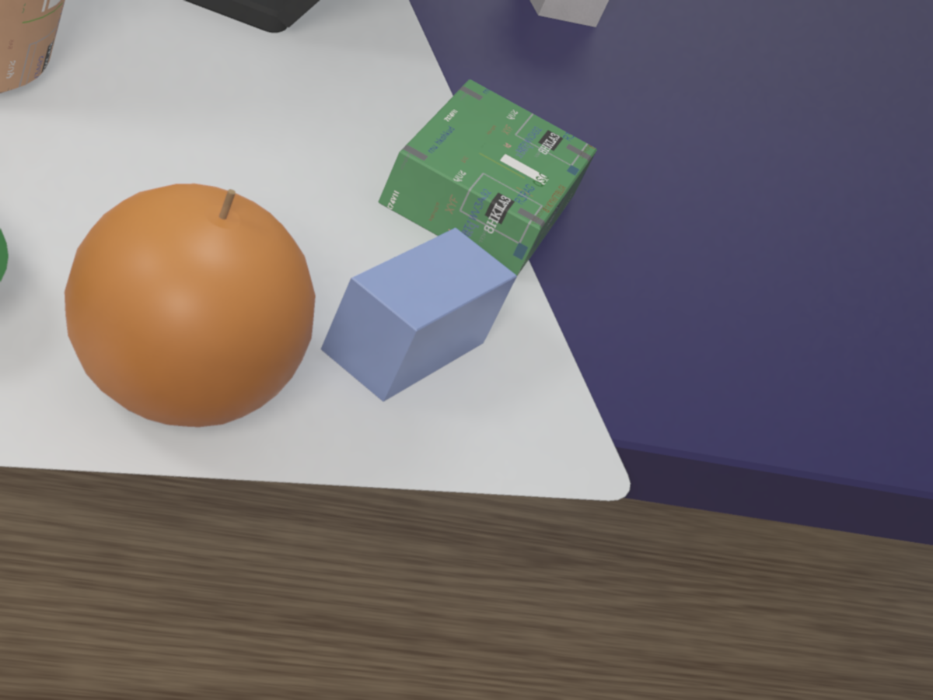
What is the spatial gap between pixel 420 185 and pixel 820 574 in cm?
120.7

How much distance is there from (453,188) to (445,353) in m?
0.090

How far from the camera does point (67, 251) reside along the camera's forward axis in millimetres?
593

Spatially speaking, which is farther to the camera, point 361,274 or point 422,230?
point 422,230

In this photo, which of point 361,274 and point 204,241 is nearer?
point 204,241

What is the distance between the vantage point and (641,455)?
2.088 ft

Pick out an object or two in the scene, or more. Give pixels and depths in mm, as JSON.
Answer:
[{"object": "block", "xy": [417, 313], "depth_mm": 582}]

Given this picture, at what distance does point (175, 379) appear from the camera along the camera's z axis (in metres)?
0.504

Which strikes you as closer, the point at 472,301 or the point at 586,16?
the point at 472,301

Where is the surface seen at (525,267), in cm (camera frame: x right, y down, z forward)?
(2.5, -3.5, 69.7)

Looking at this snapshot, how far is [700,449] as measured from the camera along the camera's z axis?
2.121ft

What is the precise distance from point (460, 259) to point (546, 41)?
0.285 metres

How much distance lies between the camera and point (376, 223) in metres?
0.680

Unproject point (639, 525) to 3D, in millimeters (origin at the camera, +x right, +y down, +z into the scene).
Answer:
(181, 184, 1723)

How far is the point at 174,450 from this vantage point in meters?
0.537

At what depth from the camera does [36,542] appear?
140.6cm

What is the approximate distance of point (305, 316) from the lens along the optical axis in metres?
0.525

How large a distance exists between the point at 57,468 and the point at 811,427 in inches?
12.72
